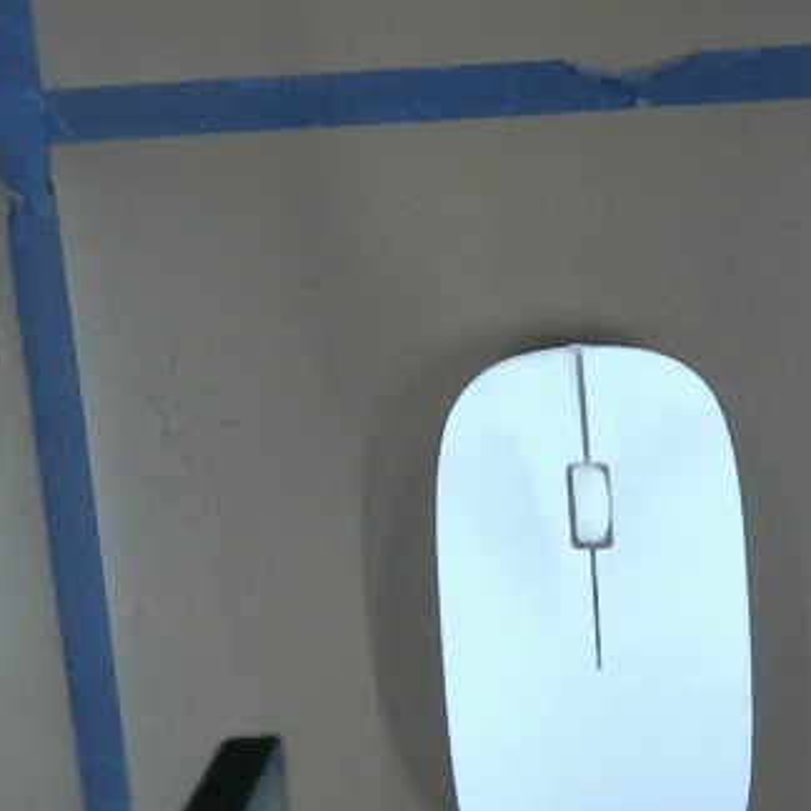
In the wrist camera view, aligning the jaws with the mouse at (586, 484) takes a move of 4 millimeters left and 25 millimeters up.
